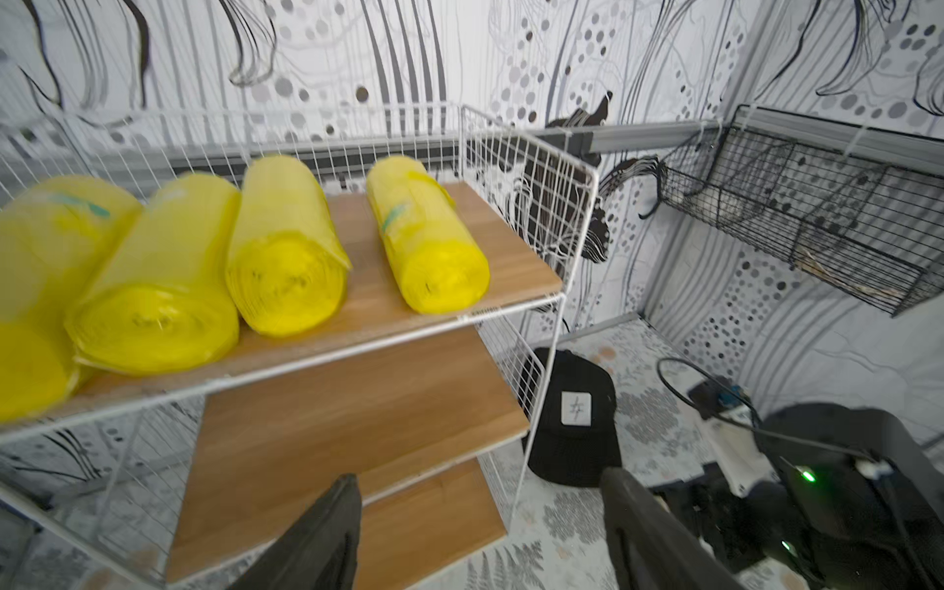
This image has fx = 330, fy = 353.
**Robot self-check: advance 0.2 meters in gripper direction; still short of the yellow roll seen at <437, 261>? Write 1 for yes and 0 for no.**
0

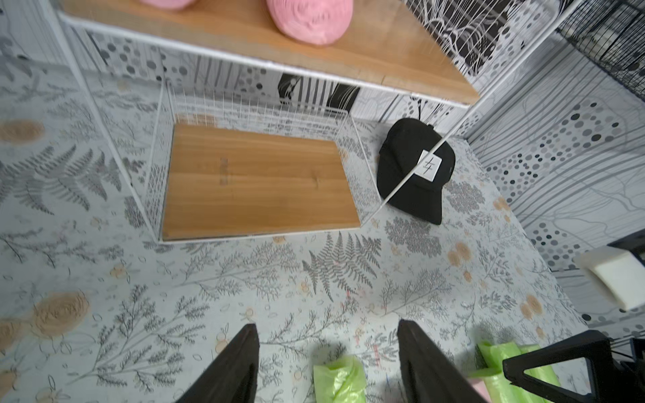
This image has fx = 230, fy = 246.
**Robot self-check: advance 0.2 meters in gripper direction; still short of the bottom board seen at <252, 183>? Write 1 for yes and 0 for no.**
1

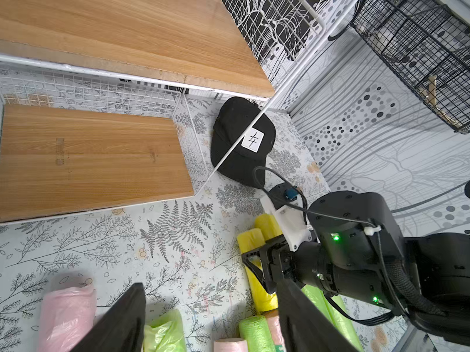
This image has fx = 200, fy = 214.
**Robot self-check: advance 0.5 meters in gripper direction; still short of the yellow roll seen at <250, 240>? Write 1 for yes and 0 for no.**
0

